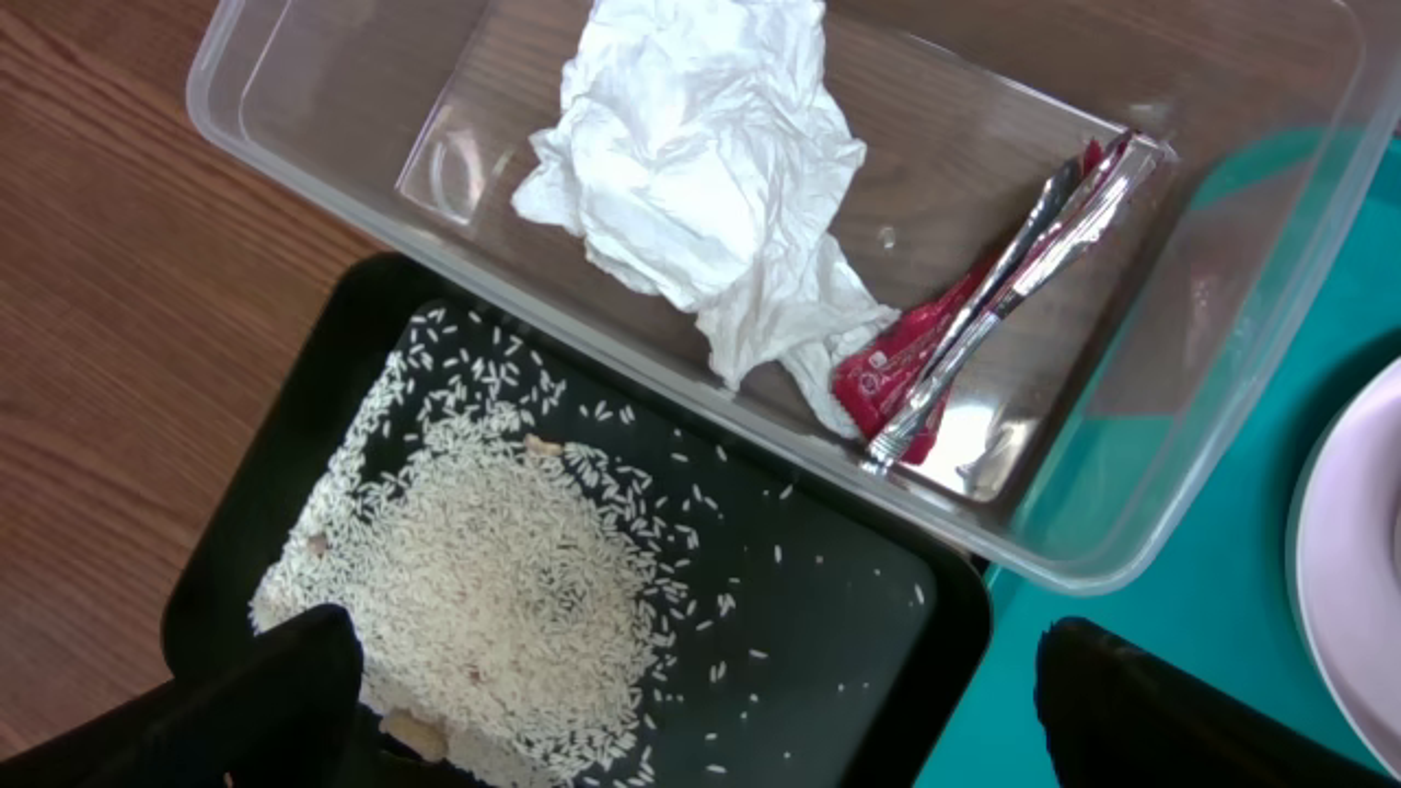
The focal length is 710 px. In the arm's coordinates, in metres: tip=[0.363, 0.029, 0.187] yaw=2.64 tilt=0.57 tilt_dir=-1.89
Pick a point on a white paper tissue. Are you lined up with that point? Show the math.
White paper tissue: pixel (703, 154)
Spot straight below the gripper: (755, 528)
Error right in the image ≈ -0.018 m
Error up in the image ≈ 0.141 m
Image right, in the arm's axes = (cos(yaw), sin(yaw)) = (cos(2.64), sin(2.64)) = (-0.877, 0.481)
Image up, in the arm's axes = (-sin(yaw), cos(yaw)) = (-0.481, -0.877)
Move = error right × image right + error up × image up = -0.018 × (-0.877, 0.481) + 0.141 × (-0.481, -0.877) = (-0.052, -0.132) m
Goal = tip + move = (0.363, 0.029) + (-0.052, -0.132) = (0.311, -0.103) m
Distance to move = √((-0.052)² + (-0.132)²) = 0.142 m
Lined up (within 0.02 m)? 0.142 ≥ 0.02, so no
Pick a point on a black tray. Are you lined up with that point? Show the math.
Black tray: pixel (828, 613)
Spot straight below the gripper: (755, 528)
Error right in the image ≈ 0.029 m
Error up in the image ≈ -0.033 m
Image right, in the arm's axes = (cos(yaw), sin(yaw)) = (cos(2.64), sin(2.64)) = (-0.877, 0.481)
Image up, in the arm's axes = (-sin(yaw), cos(yaw)) = (-0.481, -0.877)
Move = error right × image right + error up × image up = 0.029 × (-0.877, 0.481) + (-0.033) × (-0.481, -0.877) = (-0.010, 0.043) m
Goal = tip + move = (0.363, 0.029) + (-0.010, 0.043) = (0.353, 0.072) m
Distance to move = √((-0.010)² + 0.043²) = 0.044 m
Lined up (within 0.02 m)? 0.044 ≥ 0.02, so no
